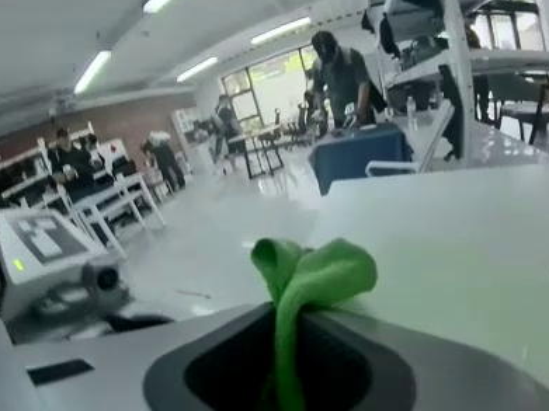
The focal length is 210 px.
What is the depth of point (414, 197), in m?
0.348
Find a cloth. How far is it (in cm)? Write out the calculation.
Location: (340, 156)
Edge pixels: (313, 170), (403, 134)
Size in the image = √((403 - 313)² + (170 - 134)²) = 97 px
True size ≈ 70.2 cm
Distance from the camera = focal length · true size / size in the image = 210 · 70.2 / 97 = 152.0 cm
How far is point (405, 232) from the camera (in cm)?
27.5
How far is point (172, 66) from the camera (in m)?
3.941
